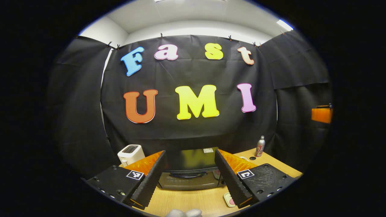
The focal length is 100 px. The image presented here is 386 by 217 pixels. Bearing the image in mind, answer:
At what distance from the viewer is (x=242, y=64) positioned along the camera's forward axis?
74.8 centimetres

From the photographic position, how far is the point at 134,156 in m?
0.411

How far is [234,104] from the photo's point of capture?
2.420 feet

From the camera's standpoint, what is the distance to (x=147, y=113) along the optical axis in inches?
26.60

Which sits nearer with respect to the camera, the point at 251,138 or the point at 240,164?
the point at 240,164

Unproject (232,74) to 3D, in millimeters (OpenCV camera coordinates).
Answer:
(367, -369, 751)

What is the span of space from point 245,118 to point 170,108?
621mm

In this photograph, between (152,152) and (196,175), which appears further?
(152,152)

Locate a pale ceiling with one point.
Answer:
(193,13)

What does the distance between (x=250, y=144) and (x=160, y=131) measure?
0.814 metres

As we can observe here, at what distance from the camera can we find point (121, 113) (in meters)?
0.625

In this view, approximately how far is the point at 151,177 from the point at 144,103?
708 mm

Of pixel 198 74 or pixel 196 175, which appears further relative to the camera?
pixel 198 74

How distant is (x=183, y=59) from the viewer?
714 mm

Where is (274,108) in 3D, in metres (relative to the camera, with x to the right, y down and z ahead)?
(0.835, -0.025, 0.710)

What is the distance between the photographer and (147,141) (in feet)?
2.138

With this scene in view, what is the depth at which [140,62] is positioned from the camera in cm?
67.7

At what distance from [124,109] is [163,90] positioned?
14.58 inches
